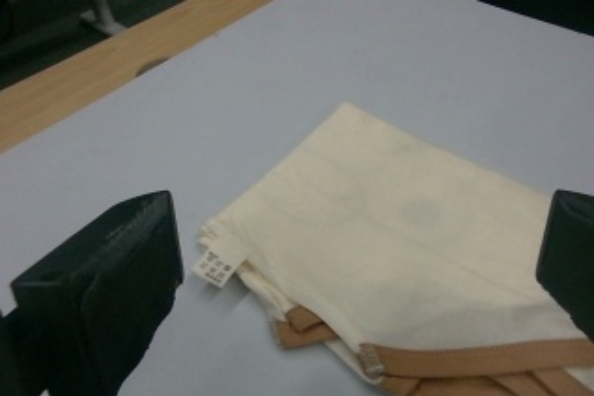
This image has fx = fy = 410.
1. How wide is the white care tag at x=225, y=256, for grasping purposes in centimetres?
2.6 centimetres
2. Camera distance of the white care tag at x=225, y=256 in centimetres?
20.4 centimetres
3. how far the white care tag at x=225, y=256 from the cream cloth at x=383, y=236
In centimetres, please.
8.5 centimetres
